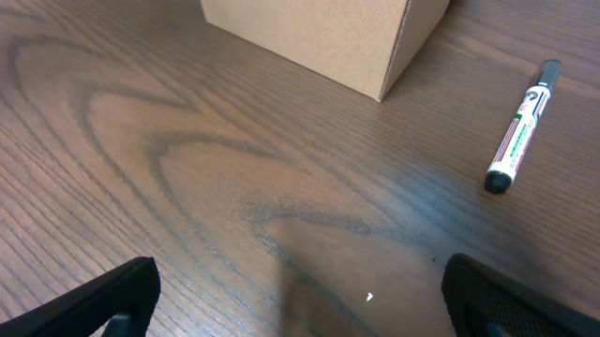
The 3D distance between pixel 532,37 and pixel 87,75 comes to 40.4 cm.
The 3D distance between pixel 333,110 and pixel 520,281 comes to 16.3 cm.
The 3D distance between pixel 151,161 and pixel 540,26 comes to 36.4 cm.
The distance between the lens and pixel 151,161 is 22.2 cm.
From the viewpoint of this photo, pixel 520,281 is 17.4 cm away.
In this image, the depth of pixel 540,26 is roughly 28.3 cm.
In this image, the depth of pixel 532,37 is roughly 27.6 cm.
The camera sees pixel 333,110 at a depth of 24.0 cm.
